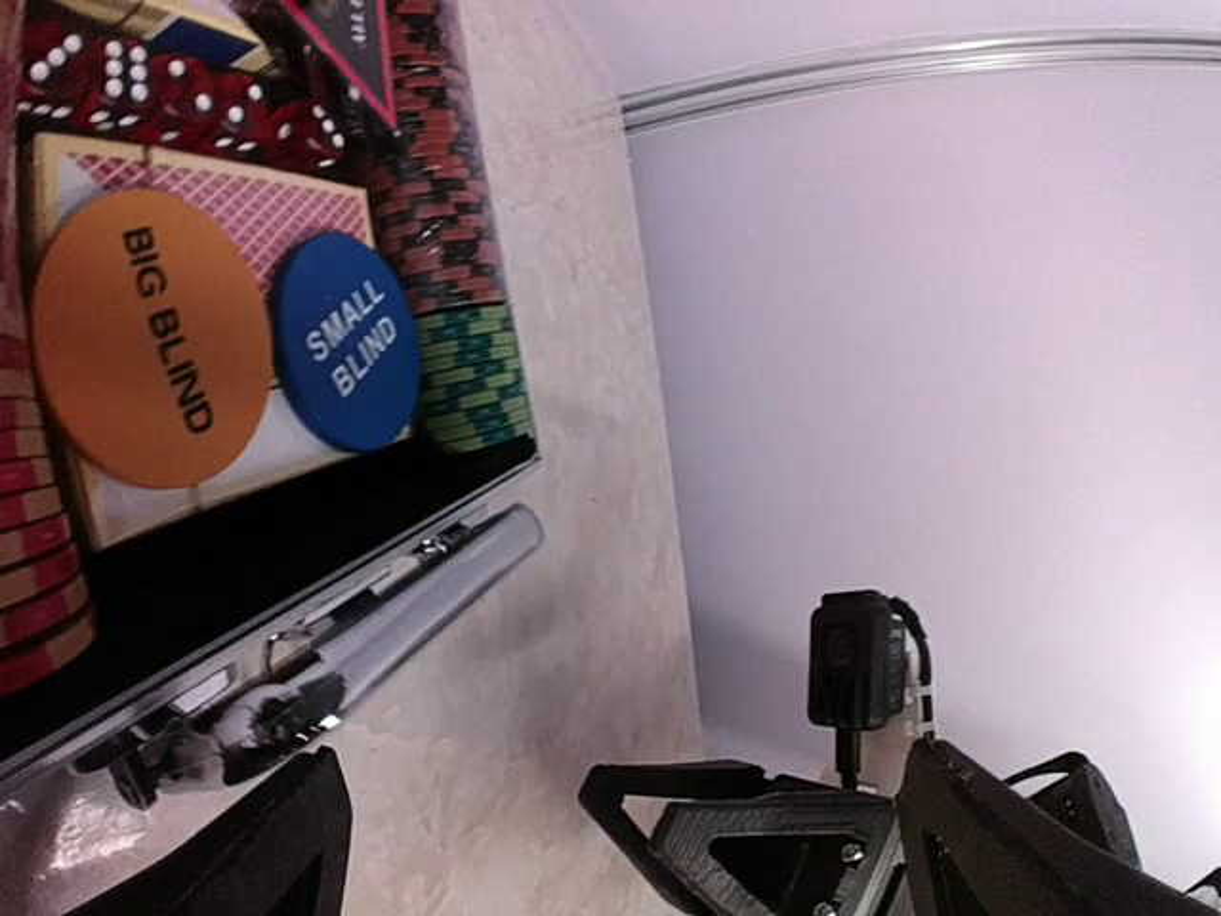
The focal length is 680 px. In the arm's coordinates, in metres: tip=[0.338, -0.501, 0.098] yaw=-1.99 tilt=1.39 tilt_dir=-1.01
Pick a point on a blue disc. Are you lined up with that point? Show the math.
Blue disc: pixel (346, 329)
Going straight down, the gripper lands at: (236, 766)
Offset right in the picture ≈ -0.021 m, after correcting for the viewing angle (in raw pixels, the point is right of the landing spot)
Offset up in the picture ≈ 0.088 m
Picture right, in the arm's axes = (cos(yaw), sin(yaw)) = (cos(-1.99), sin(-1.99)) = (-0.407, -0.913)
Picture up, in the arm's axes = (-sin(yaw), cos(yaw)) = (0.913, -0.407)
Move = offset right × picture right + offset up × picture up = -0.021 × (-0.407, -0.913) + 0.088 × (0.913, -0.407) = (0.089, -0.017) m
Target = tip + move = (0.338, -0.501) + (0.089, -0.017) = (0.427, -0.518) m
Distance to move = √(0.089² + (-0.017)²) = 0.091 m
Lined up (within 0.02 m)? 0.091 ≥ 0.02, so no
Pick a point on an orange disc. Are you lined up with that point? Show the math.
Orange disc: pixel (149, 333)
Going straight down, the gripper lands at: (236, 766)
Offset right in the picture ≈ -0.062 m
Offset up in the picture ≈ 0.059 m
Picture right, in the arm's axes = (cos(yaw), sin(yaw)) = (cos(-1.99), sin(-1.99)) = (-0.407, -0.913)
Picture up, in the arm's axes = (-sin(yaw), cos(yaw)) = (0.913, -0.407)
Move = offset right × picture right + offset up × picture up = -0.062 × (-0.407, -0.913) + 0.059 × (0.913, -0.407) = (0.079, 0.033) m
Target = tip + move = (0.338, -0.501) + (0.079, 0.033) = (0.417, -0.468) m
Distance to move = √(0.079² + 0.033²) = 0.086 m
Lined up (within 0.02 m)? 0.086 ≥ 0.02, so no
